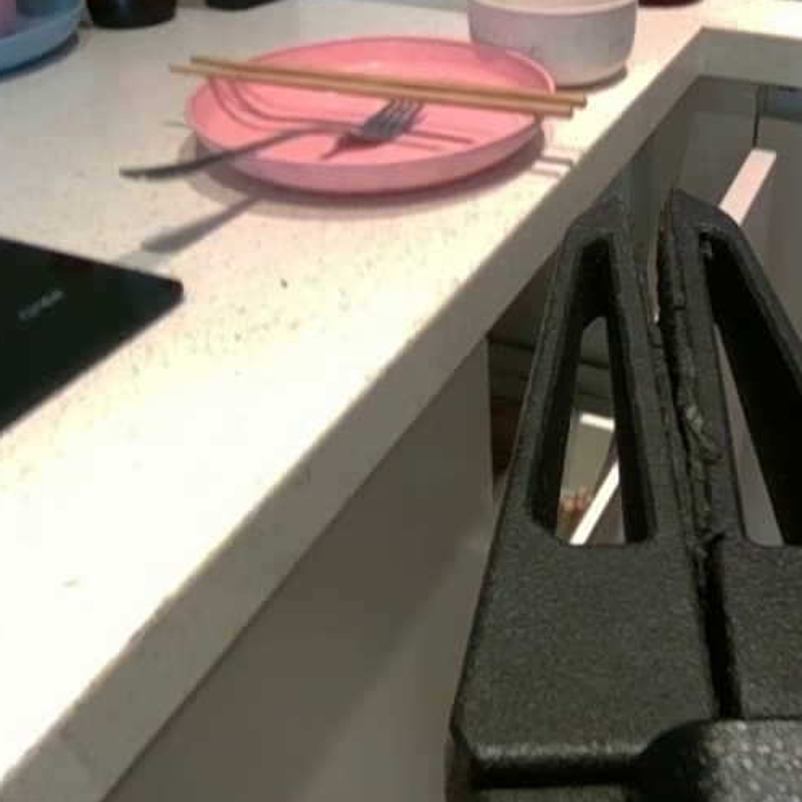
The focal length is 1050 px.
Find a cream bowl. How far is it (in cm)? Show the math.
Location: (551, 18)
Endpoints: (469, 27), (635, 27)
Apparent span = 635 - 469 = 166 px
Real span: about 10.8 cm
Distance = focal length * real span / apparent span = 1050 * 10.8 / 166 = 68.3 cm
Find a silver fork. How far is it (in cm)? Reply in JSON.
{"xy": [268, 144], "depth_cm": 55.5}
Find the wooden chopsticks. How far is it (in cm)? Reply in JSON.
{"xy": [379, 86], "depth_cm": 59.5}
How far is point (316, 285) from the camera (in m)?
0.47
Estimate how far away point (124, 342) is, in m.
0.42
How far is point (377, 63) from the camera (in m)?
0.68
